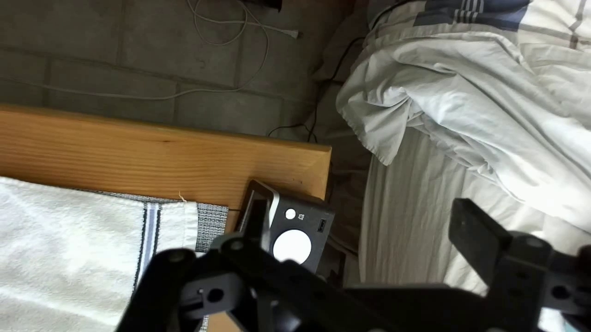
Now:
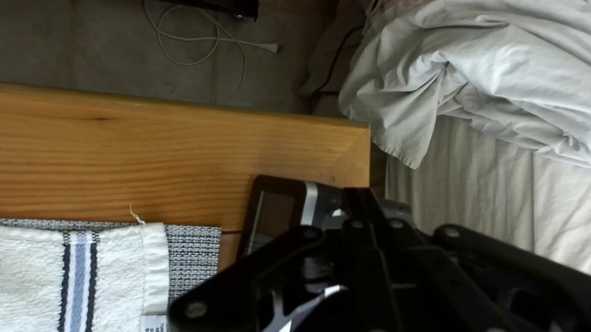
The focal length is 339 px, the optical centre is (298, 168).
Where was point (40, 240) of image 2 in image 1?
[132, 205]
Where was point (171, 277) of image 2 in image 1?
[198, 232]
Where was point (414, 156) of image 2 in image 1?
[387, 155]
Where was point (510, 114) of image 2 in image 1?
[453, 138]
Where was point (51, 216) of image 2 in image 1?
[138, 193]
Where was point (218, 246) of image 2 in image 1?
[225, 217]
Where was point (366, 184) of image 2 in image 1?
[322, 188]
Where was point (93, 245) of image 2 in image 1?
[158, 211]
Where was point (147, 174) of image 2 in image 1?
[189, 174]
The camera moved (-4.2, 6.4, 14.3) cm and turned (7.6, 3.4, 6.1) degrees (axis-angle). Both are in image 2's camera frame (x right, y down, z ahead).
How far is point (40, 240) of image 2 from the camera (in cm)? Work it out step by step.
Match in image 1: (132, 205)
Lens distortion: small
Corrected for the turn = (132, 205) rotated by (-7.6, -3.4, -6.1) degrees = (109, 273)
Parallax in x = 109 − 40 = 69 px
Pixels from centre = 109 − 298 = -189 px
Depth = (focal length × move right − pixels from centre × move ahead) / parallax = (339 × (-4.2) − (-189) × 14.3) / 69 = (-1423.8 − (-2702.7)) / 69 = 1278.9 / 69 = 18.5 cm
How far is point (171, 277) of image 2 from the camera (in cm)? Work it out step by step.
Match in image 1: (198, 232)
Lens distortion: small
Corrected for the turn = (198, 232) rotated by (-7.6, -3.4, -6.1) degrees = (182, 294)
Parallax in y = 294 − 277 = 17 px
Pixels from centre = 294 − 168 = 126 px
Depth = (focal length × move down − pixels from centre × move ahead) / parallax = (339 × 6.4 − 126 × 14.3) / 17 = (2169.6 − 1801.8) / 17 = 367.8 / 17 = 21.6 cm
